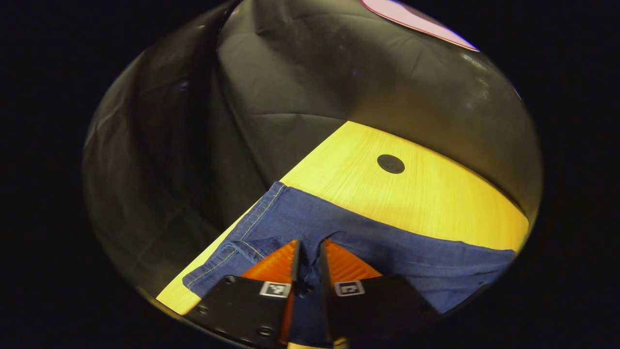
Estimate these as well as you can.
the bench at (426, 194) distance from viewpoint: 18.9 centimeters.
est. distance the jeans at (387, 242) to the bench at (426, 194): 11.9 centimeters.
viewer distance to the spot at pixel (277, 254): 10.5 centimeters.
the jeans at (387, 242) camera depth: 13.9 centimeters.
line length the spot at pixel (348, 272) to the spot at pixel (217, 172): 52.3 centimeters.
